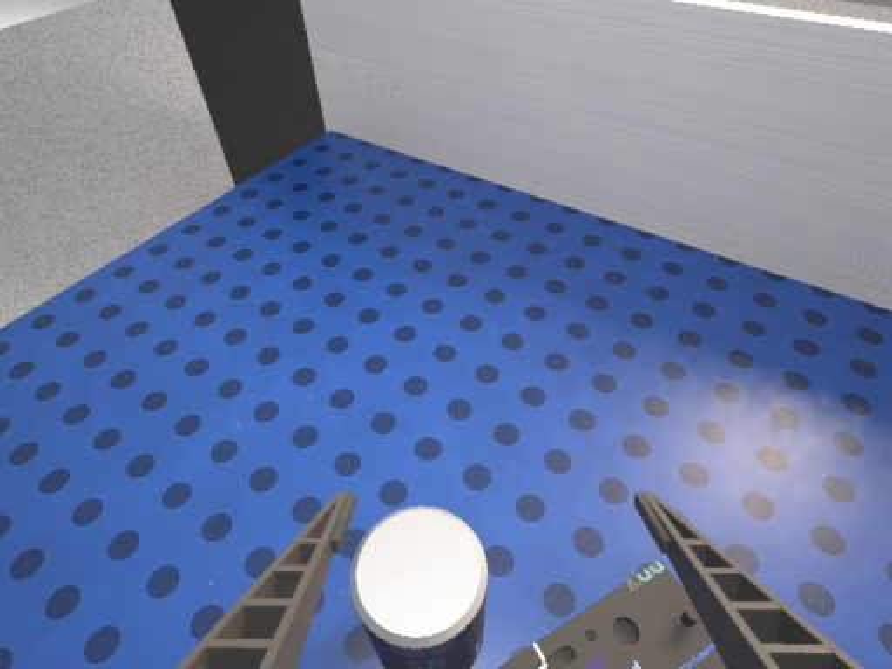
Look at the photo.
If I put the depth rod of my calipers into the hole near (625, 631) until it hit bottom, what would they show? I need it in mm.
6
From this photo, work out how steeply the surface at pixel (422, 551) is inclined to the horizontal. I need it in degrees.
0
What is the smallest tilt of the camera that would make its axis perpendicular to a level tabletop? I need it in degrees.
43
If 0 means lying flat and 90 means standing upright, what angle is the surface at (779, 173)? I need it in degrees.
90
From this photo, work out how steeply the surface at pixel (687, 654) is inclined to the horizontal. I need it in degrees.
0
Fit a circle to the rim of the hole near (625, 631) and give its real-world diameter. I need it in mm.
17
